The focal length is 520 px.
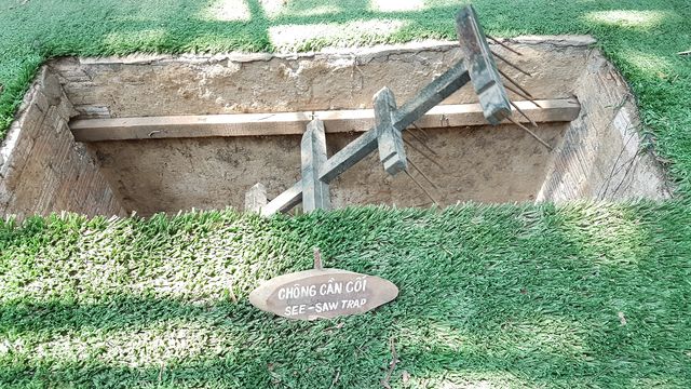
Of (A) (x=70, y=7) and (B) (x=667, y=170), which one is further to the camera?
(A) (x=70, y=7)

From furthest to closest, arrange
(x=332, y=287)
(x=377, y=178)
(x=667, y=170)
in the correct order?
(x=377, y=178) → (x=667, y=170) → (x=332, y=287)

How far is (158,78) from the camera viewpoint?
2.88 meters

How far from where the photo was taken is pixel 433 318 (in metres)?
1.86

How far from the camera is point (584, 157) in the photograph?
304 cm

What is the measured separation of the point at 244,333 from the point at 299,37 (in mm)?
1736

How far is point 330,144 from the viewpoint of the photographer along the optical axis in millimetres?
3270

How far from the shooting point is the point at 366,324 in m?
1.85

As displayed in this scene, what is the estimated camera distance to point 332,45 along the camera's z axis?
2.86 meters

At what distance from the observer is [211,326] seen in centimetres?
181

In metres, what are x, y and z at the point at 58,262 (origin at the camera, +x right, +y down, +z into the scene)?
(-1.03, 0.24, 1.86)

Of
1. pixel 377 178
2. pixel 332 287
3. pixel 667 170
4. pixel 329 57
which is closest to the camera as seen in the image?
pixel 332 287

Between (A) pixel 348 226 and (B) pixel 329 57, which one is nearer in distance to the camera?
(A) pixel 348 226

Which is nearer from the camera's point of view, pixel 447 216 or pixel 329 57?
pixel 447 216

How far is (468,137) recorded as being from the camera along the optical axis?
10.9 ft

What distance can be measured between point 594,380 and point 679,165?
42.8 inches

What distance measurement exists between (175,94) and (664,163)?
253 cm

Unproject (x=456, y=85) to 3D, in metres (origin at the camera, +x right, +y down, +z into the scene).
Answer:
(0.46, -0.45, 2.17)

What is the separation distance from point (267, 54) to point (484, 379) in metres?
1.97

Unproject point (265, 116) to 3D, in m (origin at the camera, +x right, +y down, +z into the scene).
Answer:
(-0.48, -0.47, 3.10)

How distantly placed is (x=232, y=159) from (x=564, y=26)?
6.95ft

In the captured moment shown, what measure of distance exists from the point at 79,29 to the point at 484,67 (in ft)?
7.35

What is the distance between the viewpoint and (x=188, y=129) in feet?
10.1
